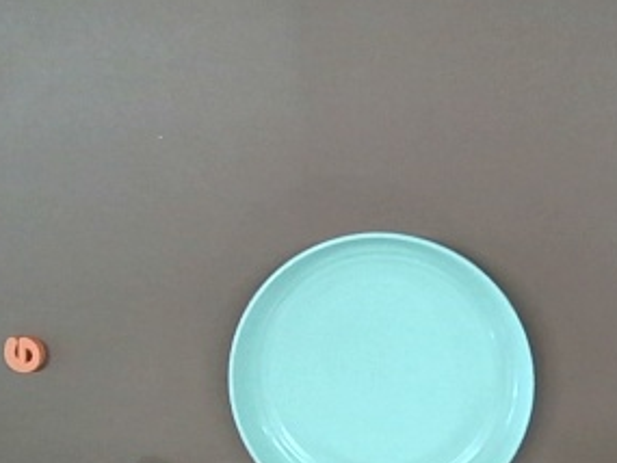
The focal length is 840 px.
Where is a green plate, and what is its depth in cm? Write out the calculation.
Position in the image: (382, 379)
Endpoints: (228, 380), (533, 380)
Apparent span = 533 − 228 = 305 px
Real span ≈ 19.9 cm
Distance = focal length × real span / apparent span = 840 × 19.9 / 305 = 54.8 cm
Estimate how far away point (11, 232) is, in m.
0.567
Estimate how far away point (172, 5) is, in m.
0.534
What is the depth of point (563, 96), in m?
0.530
